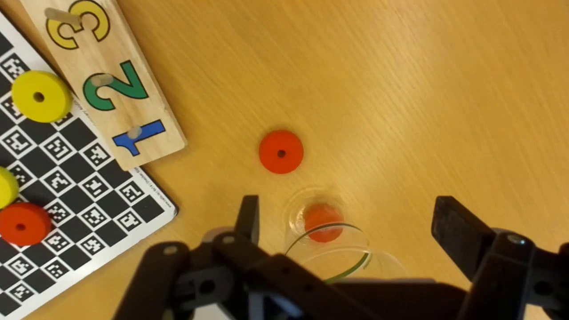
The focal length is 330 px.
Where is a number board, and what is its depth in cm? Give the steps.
Position in the image: (98, 55)
Edge pixels: (74, 90), (140, 51)
Apparent size = √((140 − 74)² + (90 − 51)²) = 77 px
Real size ≈ 5.5 cm
Distance = focal length × real size ÷ apparent size = 330 × 5.5 ÷ 77 = 23.6 cm
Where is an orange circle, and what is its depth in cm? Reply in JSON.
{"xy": [322, 215], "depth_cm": 28.9}
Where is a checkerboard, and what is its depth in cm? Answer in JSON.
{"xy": [78, 200], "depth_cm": 27.0}
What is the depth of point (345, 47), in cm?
25.0
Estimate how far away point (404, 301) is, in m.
0.088
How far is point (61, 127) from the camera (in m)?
0.250
